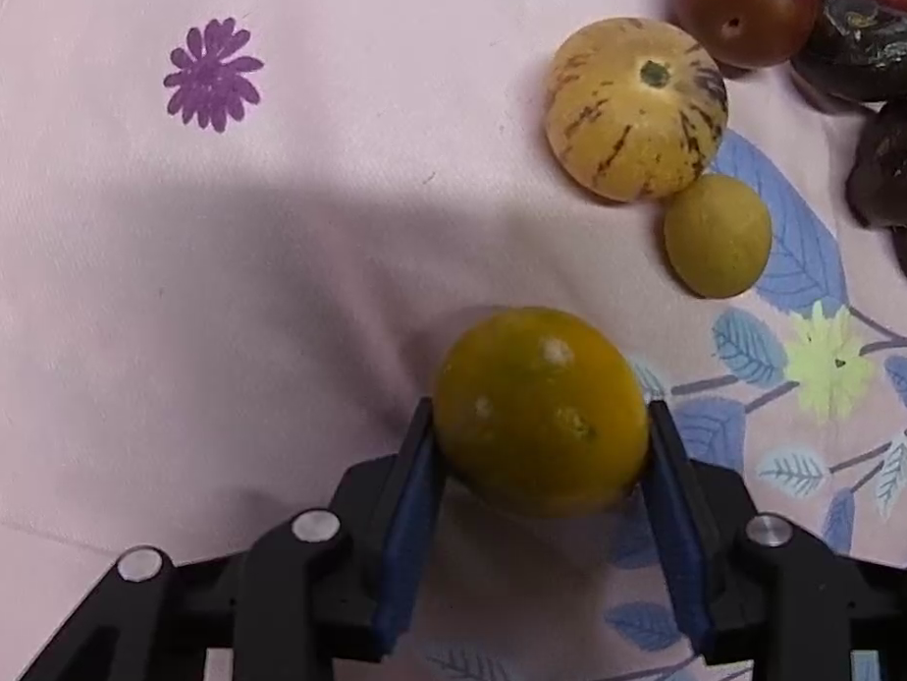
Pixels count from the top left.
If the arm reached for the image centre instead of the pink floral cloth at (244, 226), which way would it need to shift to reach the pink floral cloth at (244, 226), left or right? left
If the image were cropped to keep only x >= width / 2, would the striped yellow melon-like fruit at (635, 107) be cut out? no
